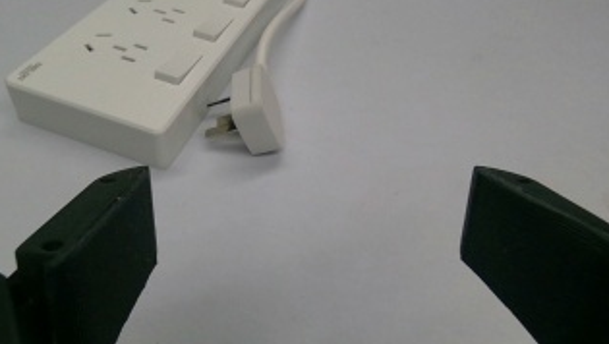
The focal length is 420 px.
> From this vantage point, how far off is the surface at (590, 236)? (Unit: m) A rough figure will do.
Close to 0.07 meters.
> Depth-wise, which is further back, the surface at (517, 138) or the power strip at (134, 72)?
The more distant is the surface at (517, 138).
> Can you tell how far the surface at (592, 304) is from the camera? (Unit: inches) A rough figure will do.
I'd estimate 3 inches.
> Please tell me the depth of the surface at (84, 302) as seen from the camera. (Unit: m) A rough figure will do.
Roughly 0.07 meters from the viewpoint.
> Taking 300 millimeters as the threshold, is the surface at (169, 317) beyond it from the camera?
no
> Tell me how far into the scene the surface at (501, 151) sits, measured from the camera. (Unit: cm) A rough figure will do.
Roughly 25 centimeters from the viewpoint.
